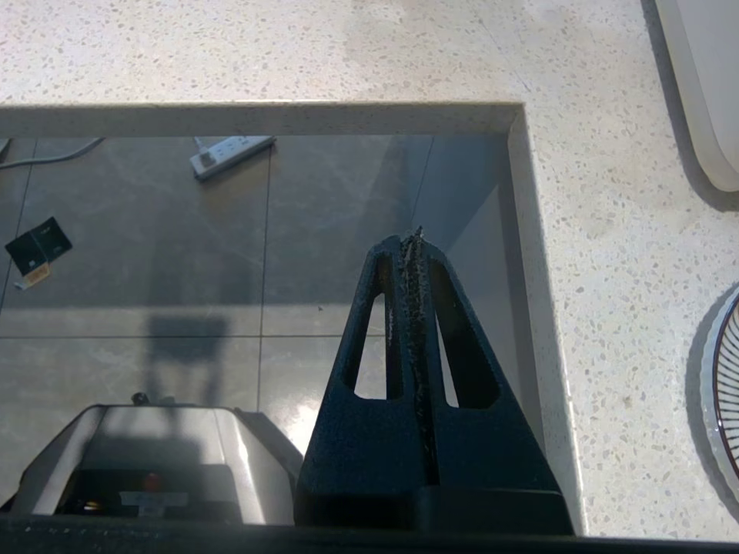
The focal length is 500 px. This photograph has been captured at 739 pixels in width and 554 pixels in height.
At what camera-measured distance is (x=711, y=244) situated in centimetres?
27.8

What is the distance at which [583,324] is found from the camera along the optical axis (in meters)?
0.266

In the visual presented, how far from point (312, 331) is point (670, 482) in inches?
35.40

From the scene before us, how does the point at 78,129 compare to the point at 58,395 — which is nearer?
the point at 78,129

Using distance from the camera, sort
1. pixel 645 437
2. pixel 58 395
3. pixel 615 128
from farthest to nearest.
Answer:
pixel 58 395 > pixel 615 128 > pixel 645 437

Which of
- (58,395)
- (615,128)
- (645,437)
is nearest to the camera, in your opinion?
(645,437)

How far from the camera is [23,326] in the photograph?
1087mm

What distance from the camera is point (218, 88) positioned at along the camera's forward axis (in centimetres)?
31.1

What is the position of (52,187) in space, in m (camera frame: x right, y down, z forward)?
(-0.791, -0.224, 1.211)

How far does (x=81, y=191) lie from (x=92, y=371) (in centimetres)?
46.0

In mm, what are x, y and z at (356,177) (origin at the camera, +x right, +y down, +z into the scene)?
(-33, -245, 1220)

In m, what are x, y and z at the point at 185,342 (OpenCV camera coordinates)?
(-0.414, 0.147, 1.100)

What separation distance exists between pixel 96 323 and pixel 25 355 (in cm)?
15.9

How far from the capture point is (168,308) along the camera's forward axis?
3.706 feet

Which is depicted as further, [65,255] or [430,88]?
[65,255]

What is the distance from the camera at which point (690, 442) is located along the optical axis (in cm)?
24.7

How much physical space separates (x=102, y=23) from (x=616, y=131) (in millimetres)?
338

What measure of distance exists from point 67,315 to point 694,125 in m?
1.212

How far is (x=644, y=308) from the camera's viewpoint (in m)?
0.265

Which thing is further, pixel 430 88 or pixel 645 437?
pixel 430 88

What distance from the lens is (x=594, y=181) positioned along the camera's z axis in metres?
0.291

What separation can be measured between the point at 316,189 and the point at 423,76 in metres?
0.910

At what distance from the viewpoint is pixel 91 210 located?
3.938 feet
